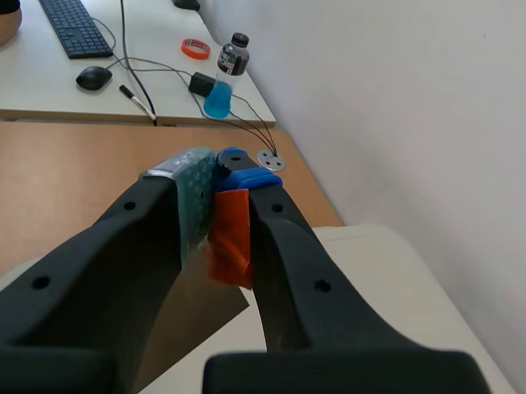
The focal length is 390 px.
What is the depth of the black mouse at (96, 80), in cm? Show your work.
Actual size ≈ 6.1 cm
Endpoints: (85, 69), (103, 87)
Size in pixels = sqrt((103 - 85)^2 + (87 - 69)^2) = 25 px
Depth = focal length * actual size / size in pixels = 390 * 6.1 / 25 = 95.2 cm
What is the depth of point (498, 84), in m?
0.591
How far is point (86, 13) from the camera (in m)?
1.134
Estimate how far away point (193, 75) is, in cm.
103.3
